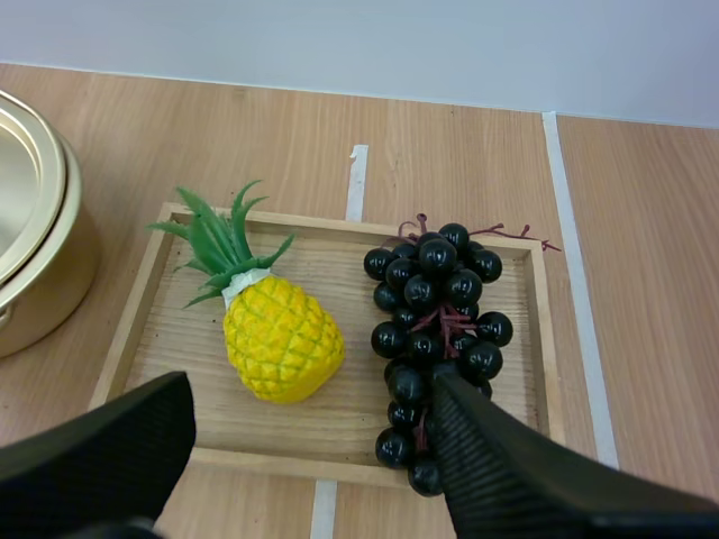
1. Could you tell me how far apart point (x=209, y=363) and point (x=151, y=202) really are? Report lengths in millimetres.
Roughly 140mm.
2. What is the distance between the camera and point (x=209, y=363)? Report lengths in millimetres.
Roughly 264mm.
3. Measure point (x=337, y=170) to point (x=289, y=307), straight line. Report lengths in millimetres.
Roughly 160mm.
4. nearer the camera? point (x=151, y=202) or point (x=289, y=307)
Point (x=289, y=307).
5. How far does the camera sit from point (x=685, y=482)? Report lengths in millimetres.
Roughly 253mm.
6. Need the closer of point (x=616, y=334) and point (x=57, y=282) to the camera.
Point (x=57, y=282).
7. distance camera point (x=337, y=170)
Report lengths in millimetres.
Roughly 347mm.
